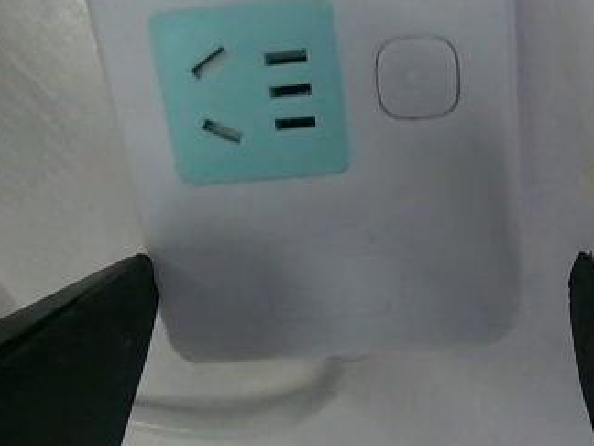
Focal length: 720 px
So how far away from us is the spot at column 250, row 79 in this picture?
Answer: Approx. 134 mm
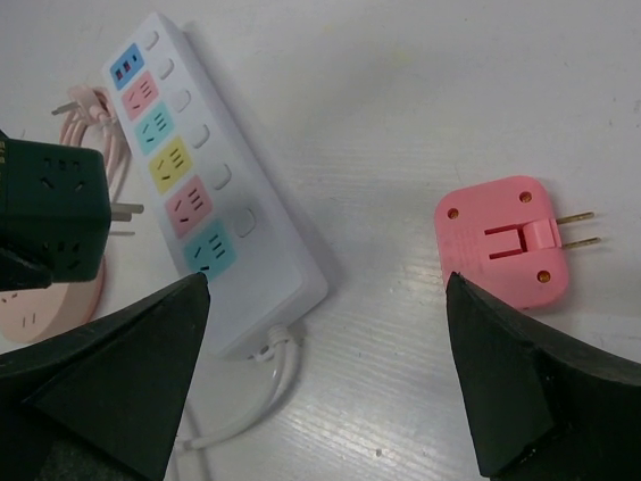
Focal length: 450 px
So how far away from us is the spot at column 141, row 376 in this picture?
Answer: Approx. 105 mm
